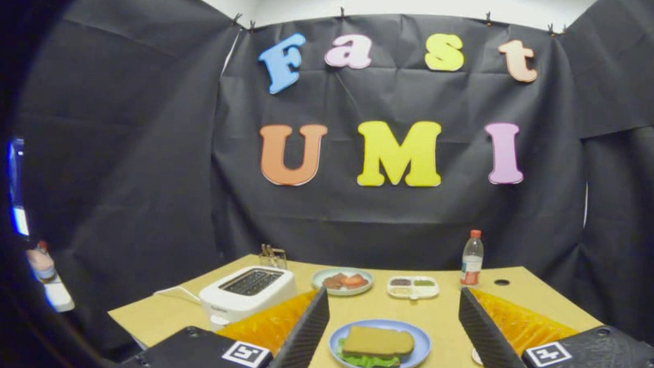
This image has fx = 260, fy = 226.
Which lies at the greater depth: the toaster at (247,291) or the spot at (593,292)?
spot at (593,292)
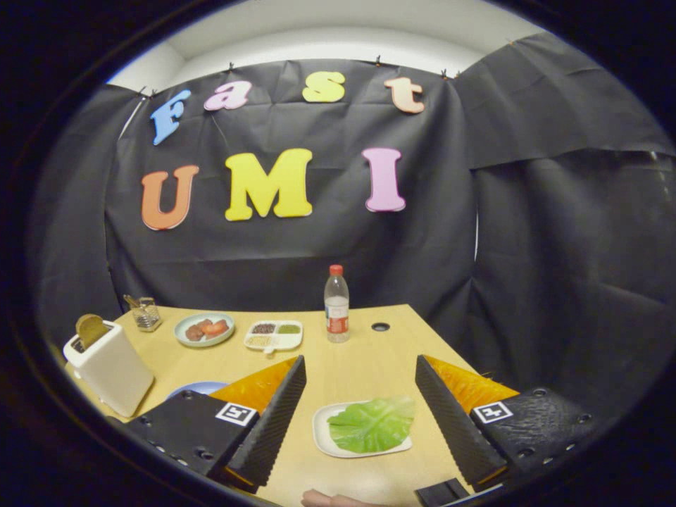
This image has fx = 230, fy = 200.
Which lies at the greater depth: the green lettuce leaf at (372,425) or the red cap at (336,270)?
red cap
